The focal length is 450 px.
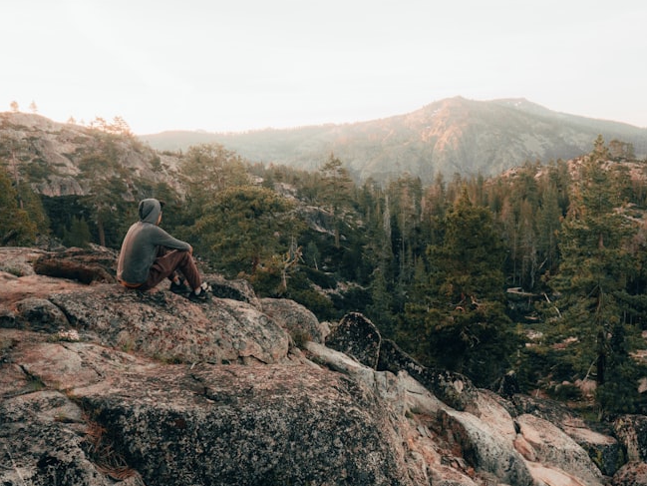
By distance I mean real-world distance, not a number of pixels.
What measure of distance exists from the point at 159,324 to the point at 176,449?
3797mm

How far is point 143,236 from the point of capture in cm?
959

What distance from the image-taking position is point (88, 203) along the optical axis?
58332 mm

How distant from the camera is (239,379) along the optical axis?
25.2 ft

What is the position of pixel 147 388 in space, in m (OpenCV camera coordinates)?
(-2.56, 2.16, 7.12)

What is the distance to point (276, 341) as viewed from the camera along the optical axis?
446 inches

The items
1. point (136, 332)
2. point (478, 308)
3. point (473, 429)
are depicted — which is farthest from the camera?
point (478, 308)

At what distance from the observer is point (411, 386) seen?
13799mm

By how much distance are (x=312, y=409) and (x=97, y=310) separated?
5.18 metres

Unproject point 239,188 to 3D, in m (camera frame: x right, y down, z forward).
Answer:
(-6.06, -4.11, 34.93)

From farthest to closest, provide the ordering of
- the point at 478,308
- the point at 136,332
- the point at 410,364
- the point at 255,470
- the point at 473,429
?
the point at 478,308, the point at 410,364, the point at 473,429, the point at 136,332, the point at 255,470

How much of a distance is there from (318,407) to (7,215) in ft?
115

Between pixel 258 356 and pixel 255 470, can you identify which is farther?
pixel 258 356

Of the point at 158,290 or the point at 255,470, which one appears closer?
the point at 255,470

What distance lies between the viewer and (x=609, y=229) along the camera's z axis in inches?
977

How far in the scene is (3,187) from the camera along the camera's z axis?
113ft

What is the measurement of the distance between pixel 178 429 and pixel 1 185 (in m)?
34.9

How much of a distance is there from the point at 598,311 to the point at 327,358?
20780 mm

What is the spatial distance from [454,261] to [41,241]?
120ft

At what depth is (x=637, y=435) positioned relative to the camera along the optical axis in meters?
15.0

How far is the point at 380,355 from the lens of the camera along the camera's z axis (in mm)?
14898

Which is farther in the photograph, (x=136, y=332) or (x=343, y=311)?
(x=343, y=311)

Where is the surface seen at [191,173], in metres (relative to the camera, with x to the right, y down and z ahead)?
(-16.02, -8.72, 58.99)
